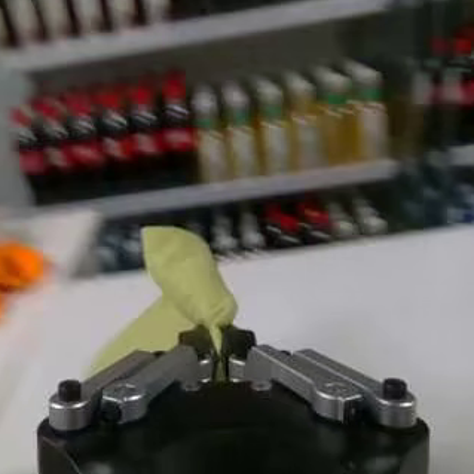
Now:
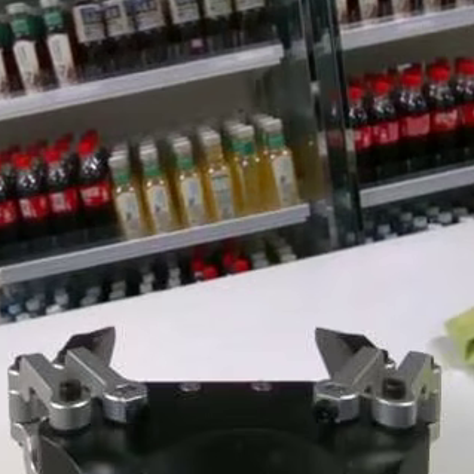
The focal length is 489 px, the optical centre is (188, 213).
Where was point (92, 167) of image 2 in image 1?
[182, 111]
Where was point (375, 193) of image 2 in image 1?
[468, 153]
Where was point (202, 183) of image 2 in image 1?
[289, 133]
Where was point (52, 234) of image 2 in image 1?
[139, 173]
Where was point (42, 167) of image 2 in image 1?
[129, 107]
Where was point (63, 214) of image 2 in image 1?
[150, 156]
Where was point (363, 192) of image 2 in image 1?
[455, 151]
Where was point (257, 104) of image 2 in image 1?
[347, 48]
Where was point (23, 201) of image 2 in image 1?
[111, 141]
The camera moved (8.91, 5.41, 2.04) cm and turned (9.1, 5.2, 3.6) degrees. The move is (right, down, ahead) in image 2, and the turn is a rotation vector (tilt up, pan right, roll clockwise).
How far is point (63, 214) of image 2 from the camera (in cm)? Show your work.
Match in image 1: (150, 156)
Lens distortion: small
With the camera's turn undone = (150, 156) rotated by (-9.1, -5.2, -3.6) degrees = (104, 238)
Shift in x = 104 - 63 = 41 px
Pixels from centre = 104 - 188 = -84 px
Depth = (focal length * move right - pixels from centre * move ahead) / shift = (489 * 8.91 - (-84) * 2.04) / 41 = (4356.99 - (-171.36)) / 41 = 4528.35 / 41 = 110.4 cm
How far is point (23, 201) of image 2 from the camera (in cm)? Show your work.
Match in image 1: (111, 141)
Lens distortion: small
With the camera's turn undone = (111, 141) rotated by (-9.1, -5.2, -3.6) degrees = (64, 225)
Shift in x = 64 - 23 = 41 px
Pixels from centre = 64 - 188 = -124 px
Depth = (focal length * move right - pixels from centre * move ahead) / shift = (489 * 8.91 - (-124) * 2.04) / 41 = (4356.99 - (-252.96)) / 41 = 4609.95 / 41 = 112.4 cm
